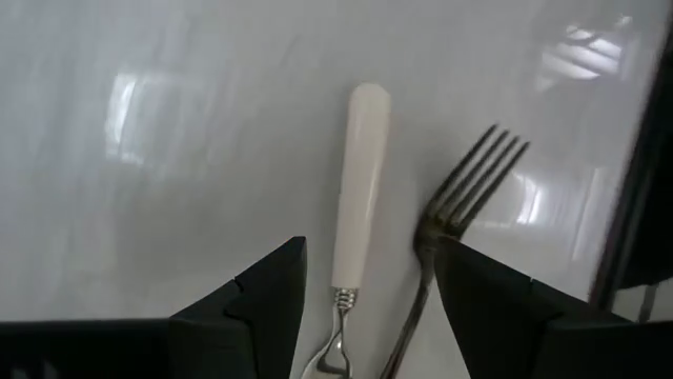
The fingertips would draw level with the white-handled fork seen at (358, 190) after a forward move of 6.0 cm.
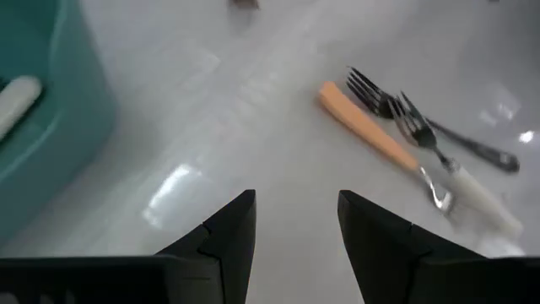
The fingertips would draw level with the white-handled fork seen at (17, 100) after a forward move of 8.7 cm.
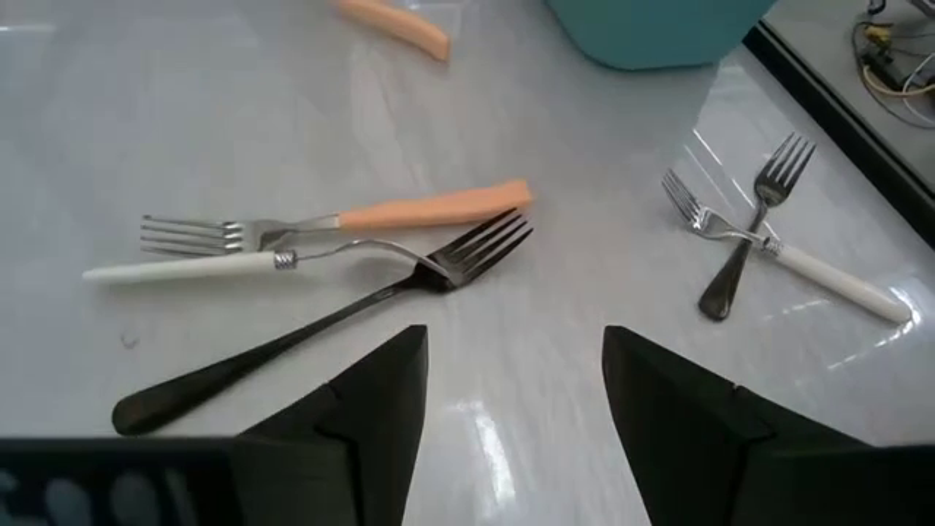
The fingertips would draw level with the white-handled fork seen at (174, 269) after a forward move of 11.0 cm.
